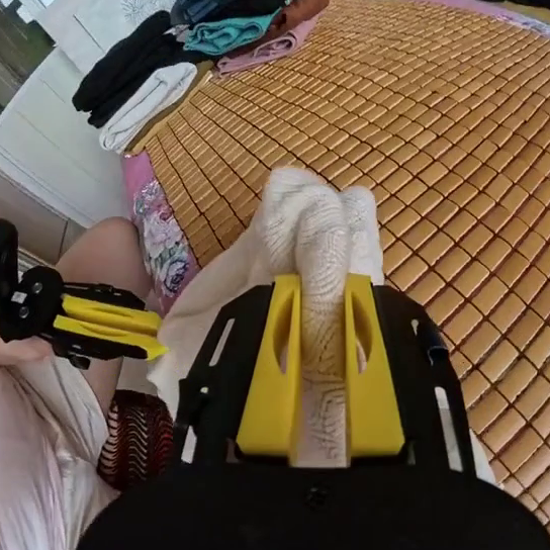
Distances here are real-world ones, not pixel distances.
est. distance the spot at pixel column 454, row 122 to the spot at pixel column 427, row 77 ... 12.1cm
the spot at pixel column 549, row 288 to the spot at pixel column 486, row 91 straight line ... 30.2cm
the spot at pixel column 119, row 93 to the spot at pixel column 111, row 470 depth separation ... 19.2cm
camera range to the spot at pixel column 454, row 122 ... 28.1cm
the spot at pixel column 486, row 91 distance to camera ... 27.7cm
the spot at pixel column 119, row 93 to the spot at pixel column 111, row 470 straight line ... 73.2cm
